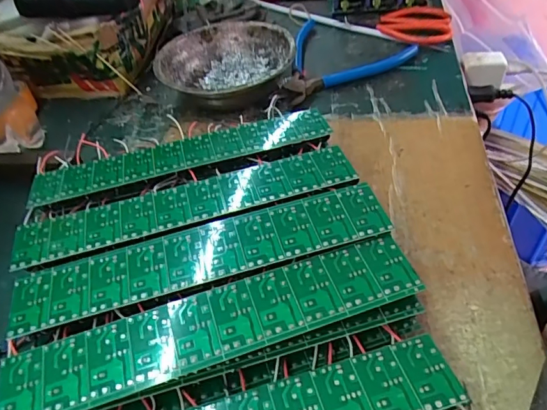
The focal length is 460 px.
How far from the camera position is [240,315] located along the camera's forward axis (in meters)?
0.22

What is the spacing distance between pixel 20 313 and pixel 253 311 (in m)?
0.12

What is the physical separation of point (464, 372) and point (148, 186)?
0.718ft

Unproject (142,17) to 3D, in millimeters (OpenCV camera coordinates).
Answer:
(-130, -187, 458)

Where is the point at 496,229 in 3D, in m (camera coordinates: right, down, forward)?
(0.144, 0.016, 0.298)

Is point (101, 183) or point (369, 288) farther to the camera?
point (101, 183)

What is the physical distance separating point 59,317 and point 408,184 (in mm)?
241

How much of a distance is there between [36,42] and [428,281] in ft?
1.29

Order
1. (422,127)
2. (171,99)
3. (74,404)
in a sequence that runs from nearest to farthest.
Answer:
(74,404) → (422,127) → (171,99)

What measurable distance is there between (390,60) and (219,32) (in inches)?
6.81

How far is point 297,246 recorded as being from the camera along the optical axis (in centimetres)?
24.4

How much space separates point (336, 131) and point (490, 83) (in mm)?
258

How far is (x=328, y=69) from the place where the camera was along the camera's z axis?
0.48 m

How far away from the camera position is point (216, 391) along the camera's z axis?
0.23 metres

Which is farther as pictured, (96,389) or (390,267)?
(390,267)

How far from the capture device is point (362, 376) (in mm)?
213

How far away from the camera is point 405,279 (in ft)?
0.75

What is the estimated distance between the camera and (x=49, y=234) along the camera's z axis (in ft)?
0.88

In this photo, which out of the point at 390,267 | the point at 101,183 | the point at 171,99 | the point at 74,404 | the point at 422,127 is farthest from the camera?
the point at 171,99

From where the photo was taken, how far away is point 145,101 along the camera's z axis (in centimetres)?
44.7

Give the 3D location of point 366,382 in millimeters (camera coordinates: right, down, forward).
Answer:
(43, 81, 211)

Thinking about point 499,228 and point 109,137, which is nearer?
point 499,228

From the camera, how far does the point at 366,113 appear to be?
1.323 feet
